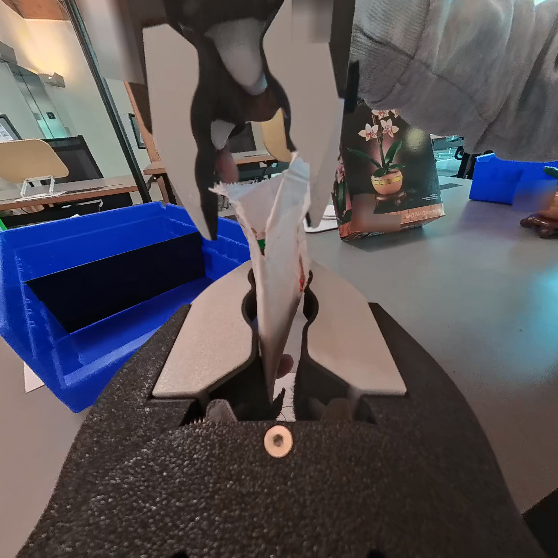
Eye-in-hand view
Input: Depth comparison between the grey table located at (438, 286) and the white paper bag located at (284, 211): which is farther?
Output: The grey table.
Input: what is distance of the flower-printed box located at (389, 181) to the camera
Output: 42.1cm.
Input: Which has the lower depth value, the blue bin located at (90, 241) or the spot at (343, 243)?
Output: The blue bin located at (90, 241).
Input: Which is at less depth: the spot at (497, 345) or the spot at (245, 161)?
Output: The spot at (497, 345).
Input: Give the depth of the spot at (419, 30) relative to the camera.
Output: 16.1cm.
Input: Please identify which of the spot at (30, 101) and the spot at (14, 91) is nearest the camera.
Output: The spot at (14, 91).
Input: How much distance separates the camera from the spot at (46, 1)?
Output: 393.1cm.
